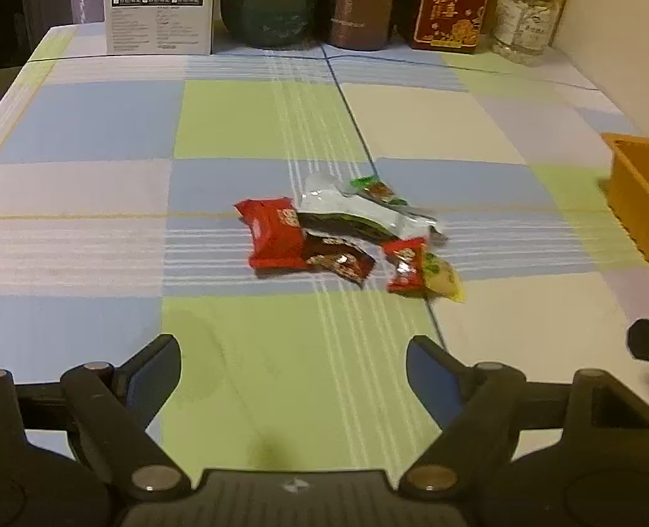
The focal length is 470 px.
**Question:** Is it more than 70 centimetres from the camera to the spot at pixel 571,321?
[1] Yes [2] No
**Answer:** [2]

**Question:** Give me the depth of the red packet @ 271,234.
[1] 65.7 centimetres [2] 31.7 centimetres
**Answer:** [2]

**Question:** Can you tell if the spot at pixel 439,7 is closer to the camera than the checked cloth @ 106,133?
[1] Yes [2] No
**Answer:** [2]

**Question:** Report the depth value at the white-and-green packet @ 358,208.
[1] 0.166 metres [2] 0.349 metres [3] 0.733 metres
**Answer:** [2]

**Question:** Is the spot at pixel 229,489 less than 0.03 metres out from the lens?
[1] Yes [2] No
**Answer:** [2]

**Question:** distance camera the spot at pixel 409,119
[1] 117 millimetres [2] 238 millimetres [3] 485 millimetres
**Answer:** [3]

